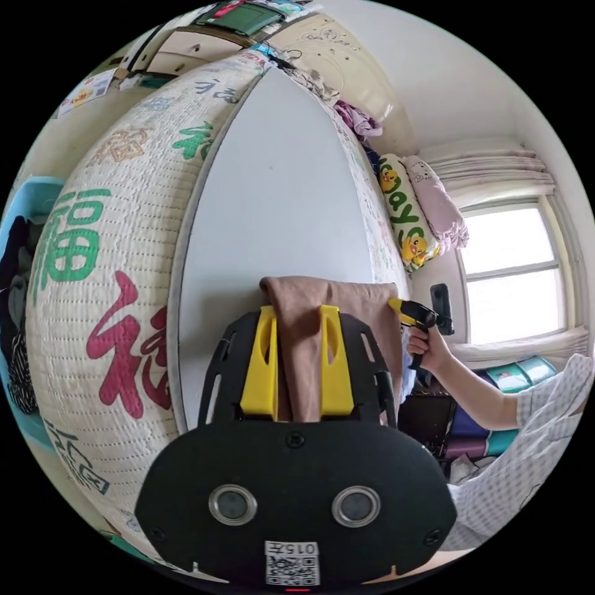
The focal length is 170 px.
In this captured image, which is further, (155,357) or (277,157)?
(277,157)

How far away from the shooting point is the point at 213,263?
15.6cm

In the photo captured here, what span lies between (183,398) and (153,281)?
0.10 meters

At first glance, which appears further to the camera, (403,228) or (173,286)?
(403,228)

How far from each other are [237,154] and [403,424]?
168.9cm

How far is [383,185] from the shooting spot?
1253 mm

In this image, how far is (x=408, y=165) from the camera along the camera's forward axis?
1120 mm

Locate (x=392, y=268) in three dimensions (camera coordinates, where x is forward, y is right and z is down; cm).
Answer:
(85.0, 49.5, -19.2)

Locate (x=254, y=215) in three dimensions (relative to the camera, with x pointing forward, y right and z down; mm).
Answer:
(200, -58, -111)

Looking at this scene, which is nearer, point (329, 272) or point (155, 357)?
point (155, 357)

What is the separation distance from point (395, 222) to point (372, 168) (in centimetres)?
59.2

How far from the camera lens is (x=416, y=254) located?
3.924 feet

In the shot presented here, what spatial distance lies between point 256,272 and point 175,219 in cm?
10.8

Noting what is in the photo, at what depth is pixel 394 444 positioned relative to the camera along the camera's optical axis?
4.2 centimetres

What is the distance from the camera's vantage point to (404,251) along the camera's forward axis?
1.26 meters

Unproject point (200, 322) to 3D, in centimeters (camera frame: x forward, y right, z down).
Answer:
(14.0, -8.9, 1.7)

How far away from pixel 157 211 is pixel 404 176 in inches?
70.74

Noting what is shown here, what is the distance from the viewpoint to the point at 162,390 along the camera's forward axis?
111 mm

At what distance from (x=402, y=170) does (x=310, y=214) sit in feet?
5.36

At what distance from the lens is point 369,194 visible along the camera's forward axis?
81.3 centimetres

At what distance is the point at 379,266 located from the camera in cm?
64.0

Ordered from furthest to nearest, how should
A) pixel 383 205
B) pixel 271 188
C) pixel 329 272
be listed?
1. pixel 383 205
2. pixel 329 272
3. pixel 271 188

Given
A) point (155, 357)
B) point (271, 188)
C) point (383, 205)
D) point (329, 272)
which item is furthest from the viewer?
point (383, 205)
